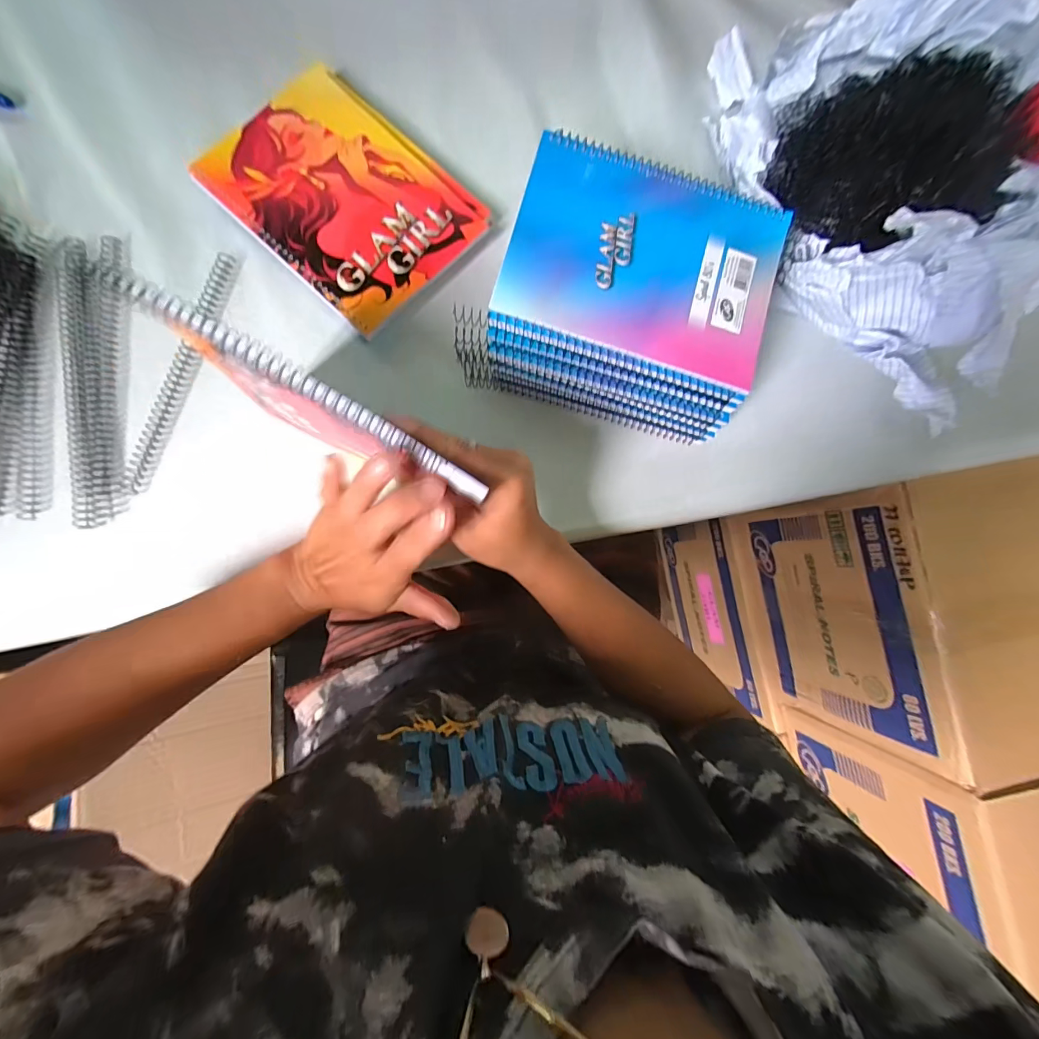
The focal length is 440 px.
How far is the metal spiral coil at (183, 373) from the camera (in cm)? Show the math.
Opposite edges: (232, 255), (130, 493)
Actual size ≈ 21.3 cm
Size in the image = √((232 − 130)² + (493 − 255)²) = 259 px
Depth = focal length × actual size ÷ size in the image = 440 × 21.3 ÷ 259 = 36.2 cm
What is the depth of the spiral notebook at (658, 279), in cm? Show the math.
Opposite edges: (515, 222), (769, 304)
Actual size ≈ 19.6 cm
Size in the image = √((769 − 515)² + (304 − 222)²) = 267 px
Depth = focal length × actual size ÷ size in the image = 440 × 19.6 ÷ 267 = 32.3 cm
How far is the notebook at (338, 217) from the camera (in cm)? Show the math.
Opposite edges: (255, 114), (433, 279)
Actual size ≈ 21.0 cm
Size in the image = √((433 − 255)² + (279 − 114)²) = 243 px
Depth = focal length × actual size ÷ size in the image = 440 × 21.0 ÷ 243 = 38.0 cm
